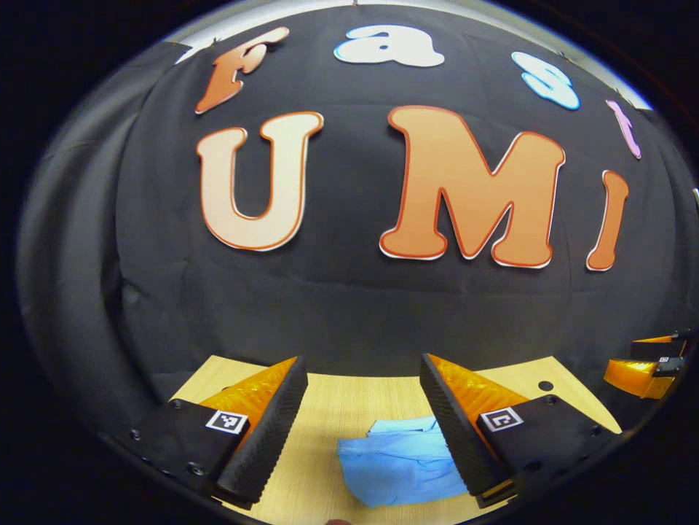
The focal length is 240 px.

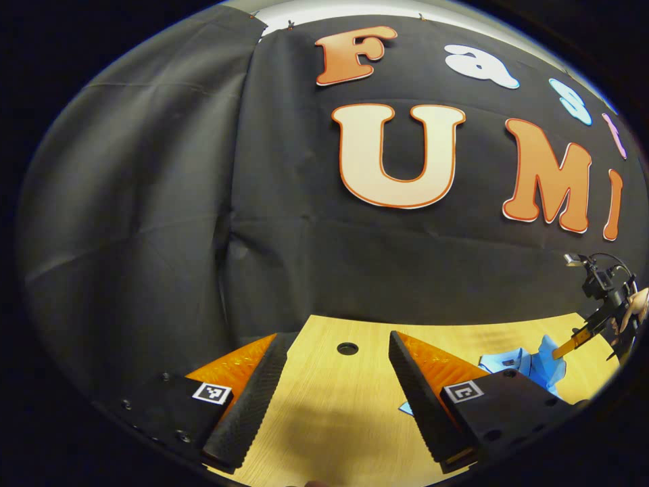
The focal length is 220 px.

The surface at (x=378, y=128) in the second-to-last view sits 32.9cm from the camera.
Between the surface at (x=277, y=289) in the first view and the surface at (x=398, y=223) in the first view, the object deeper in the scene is the surface at (x=277, y=289) in the first view.
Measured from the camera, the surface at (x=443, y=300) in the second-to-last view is 40.0cm away.
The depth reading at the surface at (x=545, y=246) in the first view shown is 33.2cm.
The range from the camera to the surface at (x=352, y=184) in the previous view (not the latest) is 36.3cm.
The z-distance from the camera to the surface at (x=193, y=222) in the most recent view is 41.2cm.
